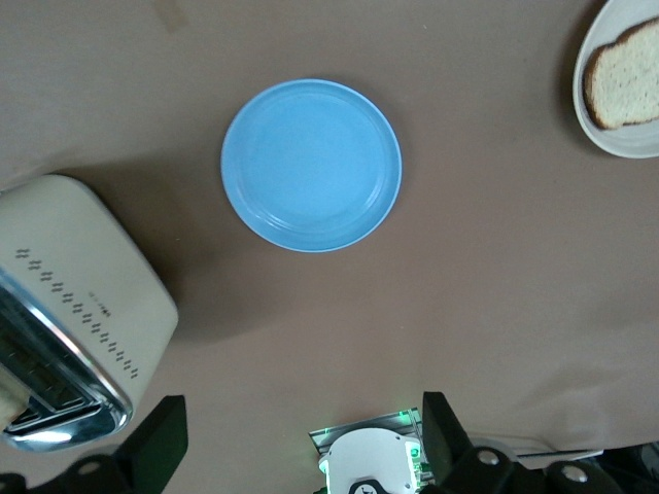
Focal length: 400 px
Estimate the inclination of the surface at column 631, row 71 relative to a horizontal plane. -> 2 degrees
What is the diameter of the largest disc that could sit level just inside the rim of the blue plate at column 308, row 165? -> 0.19 m
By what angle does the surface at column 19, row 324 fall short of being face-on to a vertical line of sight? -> 6 degrees
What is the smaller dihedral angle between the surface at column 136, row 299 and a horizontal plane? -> 89 degrees
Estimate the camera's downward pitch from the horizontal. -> 61 degrees
